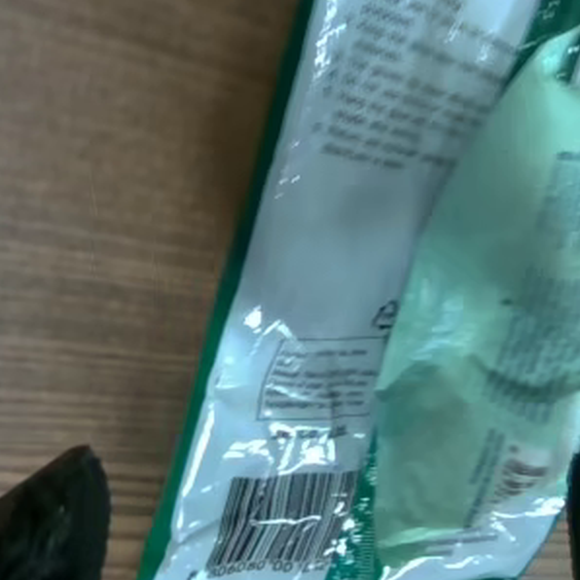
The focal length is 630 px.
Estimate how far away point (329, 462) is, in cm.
16.3
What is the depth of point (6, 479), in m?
0.148
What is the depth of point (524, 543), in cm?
21.1
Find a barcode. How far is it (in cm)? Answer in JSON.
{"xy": [285, 510], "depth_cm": 16.1}
